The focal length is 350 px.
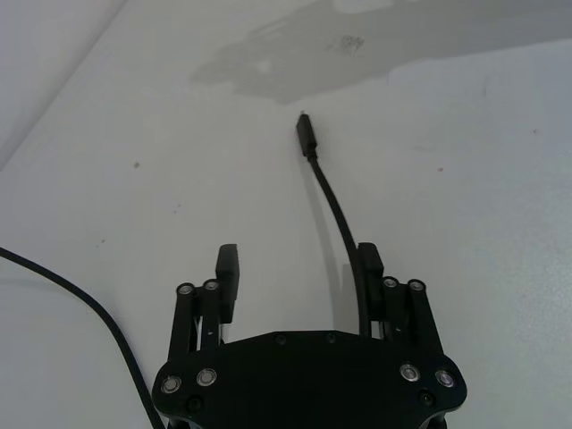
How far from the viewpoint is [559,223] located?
164mm

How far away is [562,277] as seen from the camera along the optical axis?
15.3 cm

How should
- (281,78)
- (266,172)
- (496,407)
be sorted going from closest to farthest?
(496,407) → (266,172) → (281,78)

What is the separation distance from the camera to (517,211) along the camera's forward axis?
0.171m

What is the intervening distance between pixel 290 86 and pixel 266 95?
0.017 meters

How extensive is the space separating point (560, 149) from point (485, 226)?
0.203 feet

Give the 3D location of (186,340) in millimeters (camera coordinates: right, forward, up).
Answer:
(-35, 124, -44)

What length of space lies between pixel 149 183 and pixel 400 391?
0.195 meters

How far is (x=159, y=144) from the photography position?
0.249m

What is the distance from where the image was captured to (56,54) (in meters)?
0.368

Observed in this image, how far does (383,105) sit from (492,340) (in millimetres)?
145

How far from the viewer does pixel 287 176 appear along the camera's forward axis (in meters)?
0.210

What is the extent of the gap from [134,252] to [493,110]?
226 mm

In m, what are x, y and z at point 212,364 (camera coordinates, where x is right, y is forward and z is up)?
(-0.022, 0.105, -0.044)

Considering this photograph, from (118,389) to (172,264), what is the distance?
0.216 ft

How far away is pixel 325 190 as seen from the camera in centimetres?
19.3

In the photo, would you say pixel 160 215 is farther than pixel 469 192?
Yes

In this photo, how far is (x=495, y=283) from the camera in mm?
157

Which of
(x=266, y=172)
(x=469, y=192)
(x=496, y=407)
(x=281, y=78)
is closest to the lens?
(x=496, y=407)

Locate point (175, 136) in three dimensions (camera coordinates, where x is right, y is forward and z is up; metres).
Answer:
(-0.078, 0.249, 0.057)

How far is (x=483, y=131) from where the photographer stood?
0.645 feet

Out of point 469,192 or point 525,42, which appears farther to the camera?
point 525,42

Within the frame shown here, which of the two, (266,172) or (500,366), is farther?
(266,172)
